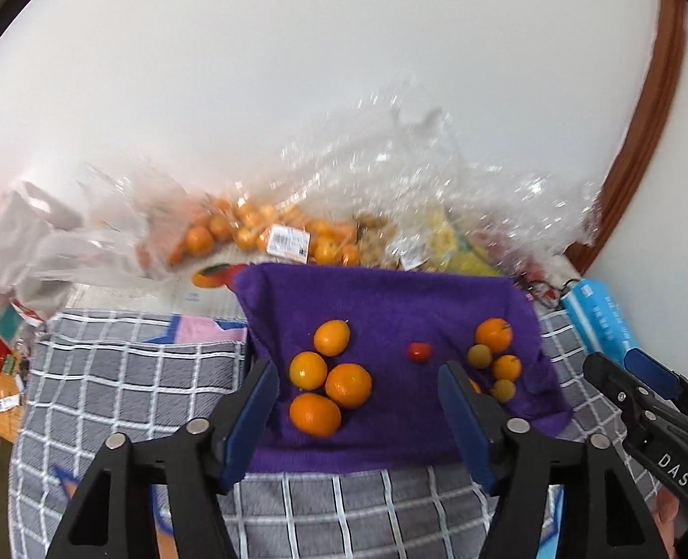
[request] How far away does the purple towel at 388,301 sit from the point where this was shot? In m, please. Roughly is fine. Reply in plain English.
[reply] About 0.35 m.
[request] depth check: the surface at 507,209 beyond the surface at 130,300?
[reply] Yep
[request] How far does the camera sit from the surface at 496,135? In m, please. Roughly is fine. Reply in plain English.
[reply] Estimated at 0.39 m.
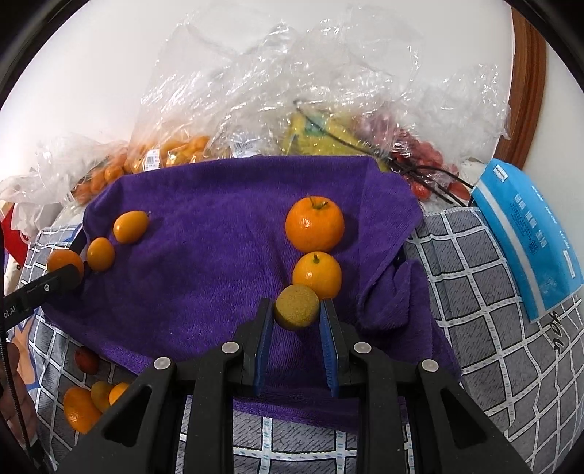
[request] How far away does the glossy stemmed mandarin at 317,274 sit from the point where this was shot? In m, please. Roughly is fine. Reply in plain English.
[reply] About 0.13 m.
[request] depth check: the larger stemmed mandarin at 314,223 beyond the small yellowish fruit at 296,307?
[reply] Yep
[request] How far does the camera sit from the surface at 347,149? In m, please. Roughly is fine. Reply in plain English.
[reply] Estimated at 0.22 m.
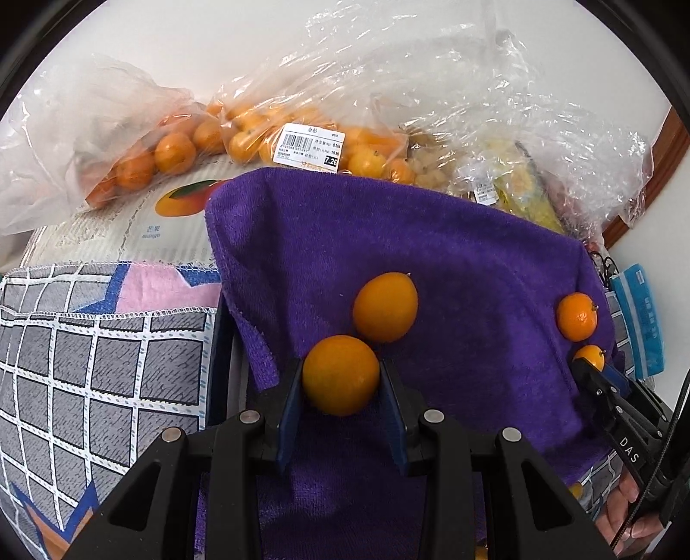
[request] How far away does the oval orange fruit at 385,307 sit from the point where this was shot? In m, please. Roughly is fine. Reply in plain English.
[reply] About 0.12 m.
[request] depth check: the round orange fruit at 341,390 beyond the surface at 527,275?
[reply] Nope
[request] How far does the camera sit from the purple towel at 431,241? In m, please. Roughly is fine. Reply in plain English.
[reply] Estimated at 0.18 m.
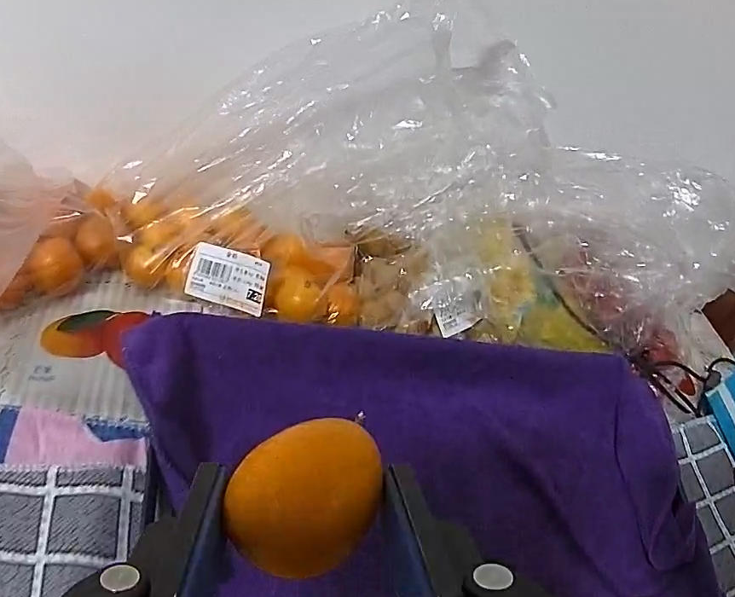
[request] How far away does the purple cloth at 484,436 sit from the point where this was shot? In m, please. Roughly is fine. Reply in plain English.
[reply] About 0.32 m.
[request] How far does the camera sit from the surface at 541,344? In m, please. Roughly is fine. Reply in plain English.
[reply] Estimated at 0.38 m.
